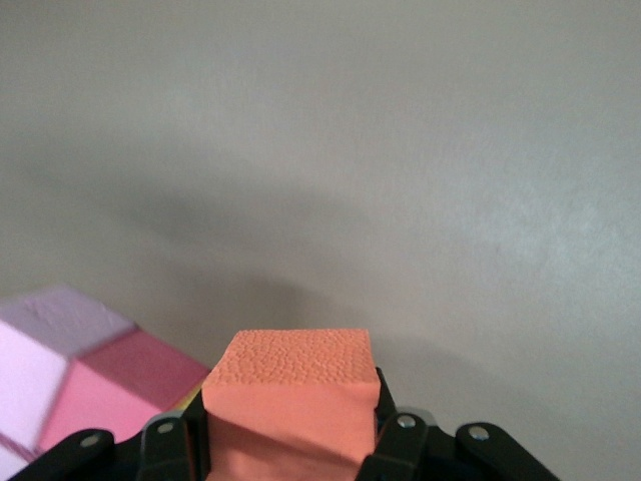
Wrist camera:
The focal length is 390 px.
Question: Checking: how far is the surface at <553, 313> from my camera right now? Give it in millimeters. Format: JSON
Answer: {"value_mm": 232}

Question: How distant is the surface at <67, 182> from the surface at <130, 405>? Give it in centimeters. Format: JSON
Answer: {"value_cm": 15.8}

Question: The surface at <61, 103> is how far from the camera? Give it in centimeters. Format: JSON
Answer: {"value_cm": 26.2}

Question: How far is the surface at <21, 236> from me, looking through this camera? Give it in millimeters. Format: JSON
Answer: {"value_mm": 275}

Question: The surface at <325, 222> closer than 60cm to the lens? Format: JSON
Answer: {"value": true}

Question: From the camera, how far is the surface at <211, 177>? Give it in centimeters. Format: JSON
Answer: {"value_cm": 24.8}

